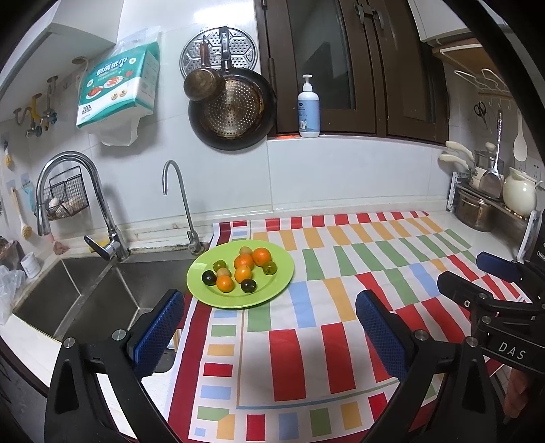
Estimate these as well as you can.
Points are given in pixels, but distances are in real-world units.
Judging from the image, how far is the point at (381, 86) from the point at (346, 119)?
around 7.7 inches
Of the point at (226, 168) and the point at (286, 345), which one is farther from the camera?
the point at (226, 168)
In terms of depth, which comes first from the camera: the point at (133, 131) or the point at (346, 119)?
the point at (133, 131)
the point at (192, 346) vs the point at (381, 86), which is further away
the point at (381, 86)
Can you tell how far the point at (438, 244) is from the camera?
around 17.6 inches
